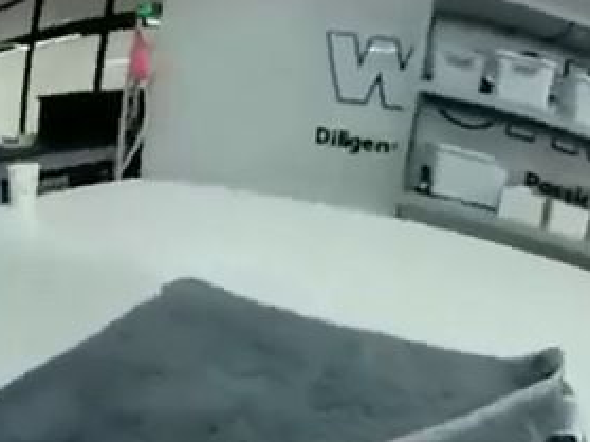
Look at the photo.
> How far is the spot at (510, 13) from where the picture was taken?
about 201 cm
> How far off is the spot at (538, 30) from whoever took this picture?
about 212 cm
> Give me the depth of the spot at (326, 347).
about 34 cm
> i need the depth for the spot at (349, 121)
about 275 cm
> At what distance from the camera does the spot at (210, 267) appear?
about 51 cm
> Find the distance between the spot at (519, 208) and the camera.
about 212 cm
